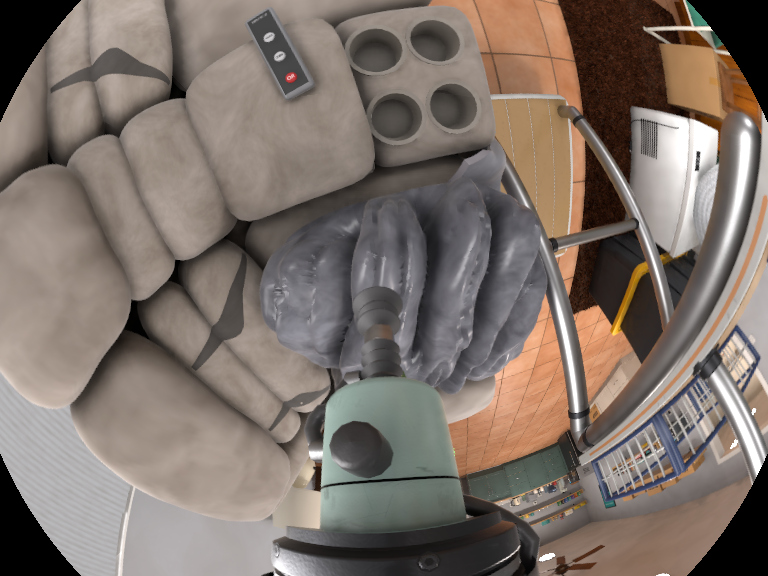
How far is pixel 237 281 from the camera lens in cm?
41.7

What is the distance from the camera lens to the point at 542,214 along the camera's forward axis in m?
0.870

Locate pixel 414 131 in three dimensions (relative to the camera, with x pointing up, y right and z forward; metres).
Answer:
(0.257, 0.050, 0.357)

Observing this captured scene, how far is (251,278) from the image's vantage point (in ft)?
1.451

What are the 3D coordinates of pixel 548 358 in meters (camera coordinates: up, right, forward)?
(-0.593, 1.384, 1.751)

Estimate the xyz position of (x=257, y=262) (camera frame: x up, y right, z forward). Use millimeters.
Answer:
(58, -287, 520)

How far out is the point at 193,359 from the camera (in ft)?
1.162

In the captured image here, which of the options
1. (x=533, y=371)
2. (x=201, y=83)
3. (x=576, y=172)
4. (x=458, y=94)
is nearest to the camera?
(x=201, y=83)

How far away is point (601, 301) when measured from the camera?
1.172 metres

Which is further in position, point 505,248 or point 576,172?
point 576,172

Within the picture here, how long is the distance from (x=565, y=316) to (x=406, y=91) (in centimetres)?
53.1

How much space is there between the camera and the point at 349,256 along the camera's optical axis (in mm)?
358

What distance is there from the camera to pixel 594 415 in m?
2.625

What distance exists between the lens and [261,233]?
48.4cm

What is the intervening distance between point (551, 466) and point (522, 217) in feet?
21.017

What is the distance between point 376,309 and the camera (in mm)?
108

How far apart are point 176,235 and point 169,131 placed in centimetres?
16.8

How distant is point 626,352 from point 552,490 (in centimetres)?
404.5

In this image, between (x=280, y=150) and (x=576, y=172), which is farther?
(x=576, y=172)

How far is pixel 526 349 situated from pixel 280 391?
5.634 ft

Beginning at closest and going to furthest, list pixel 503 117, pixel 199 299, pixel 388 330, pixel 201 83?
pixel 388 330 → pixel 201 83 → pixel 199 299 → pixel 503 117

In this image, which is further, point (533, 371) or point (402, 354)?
point (533, 371)

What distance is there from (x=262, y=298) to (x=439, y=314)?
26.2 centimetres
